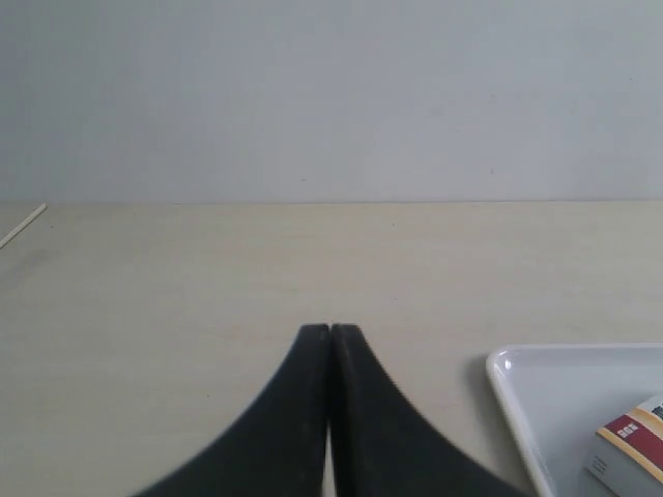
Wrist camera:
What's farther from the viewpoint: point (23, 26) or the box at pixel (633, 444)? Answer in a sentence. Of point (23, 26) and the box at pixel (633, 444), the one sitting further away is point (23, 26).
Depth reading at point (339, 154)? I need it in m. Answer in a sentence. As far as I can tell, point (339, 154) is 0.664 m from the camera.
ok so point (624, 460) and point (623, 205), which one is further away from the camera in this shot
Answer in a sentence. Ranking point (624, 460) and point (623, 205) by depth, the farther comes out as point (623, 205).
At what distance from the camera does point (121, 194) appear? I need it in m. Answer in a sentence. The range from the camera to point (121, 194) is 0.695 m.
Taking depth into account, what's the distance between the box at pixel (633, 444) and point (121, 194)? I need it in m. Answer in a sentence. A straight line from the box at pixel (633, 444) to point (121, 194) would be 0.629 m long.
